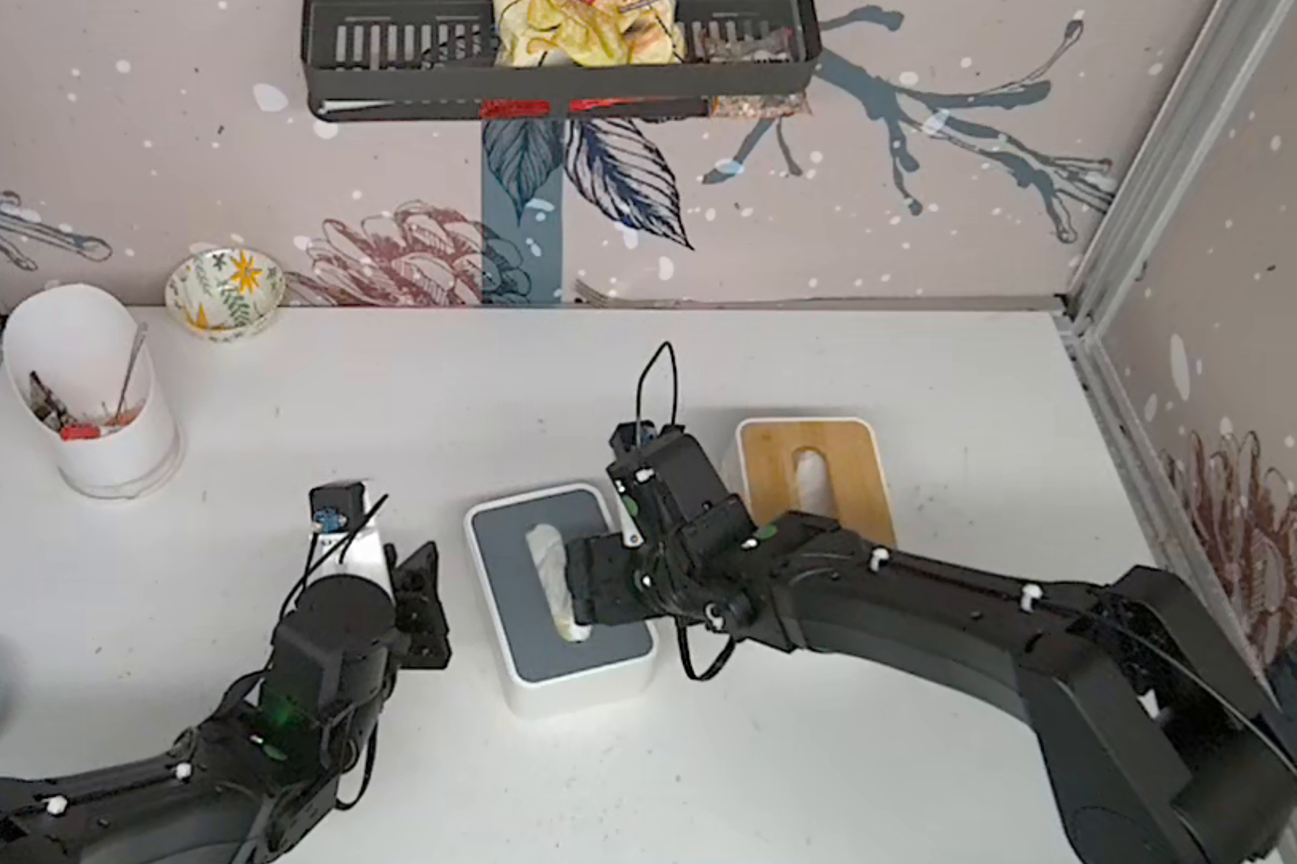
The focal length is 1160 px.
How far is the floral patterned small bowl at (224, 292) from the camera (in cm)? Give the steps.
Edge pixels: (163, 292), (285, 292)
True size ≈ 12.5 cm
Size in the image = 285 - 163 = 122 px
Distance from the camera = focal length · true size / size in the image = 1160 · 12.5 / 122 = 118.9 cm
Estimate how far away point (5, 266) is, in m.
1.22
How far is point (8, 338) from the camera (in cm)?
100.0
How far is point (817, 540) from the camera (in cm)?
68.6
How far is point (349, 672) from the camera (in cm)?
67.5
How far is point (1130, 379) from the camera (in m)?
1.22
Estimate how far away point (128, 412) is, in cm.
101.2
